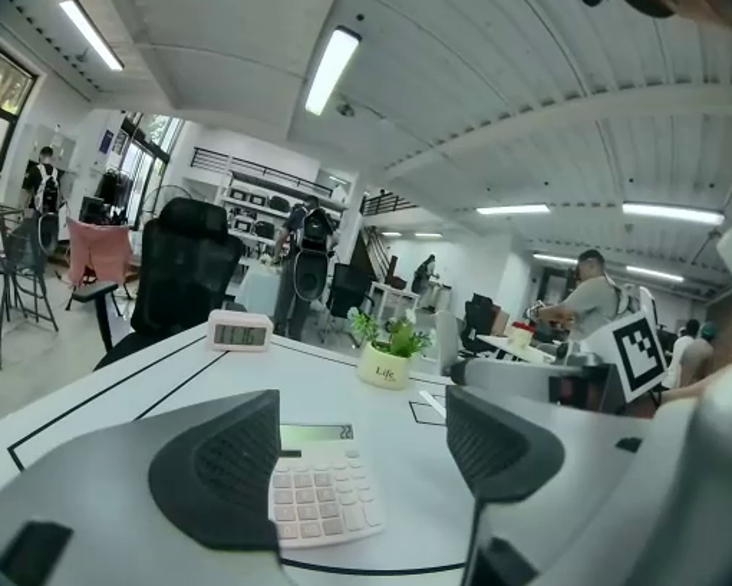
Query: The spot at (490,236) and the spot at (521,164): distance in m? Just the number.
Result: 2.37
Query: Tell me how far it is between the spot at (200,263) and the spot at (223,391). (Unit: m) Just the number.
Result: 0.88
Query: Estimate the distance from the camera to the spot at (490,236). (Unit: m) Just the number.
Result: 4.46
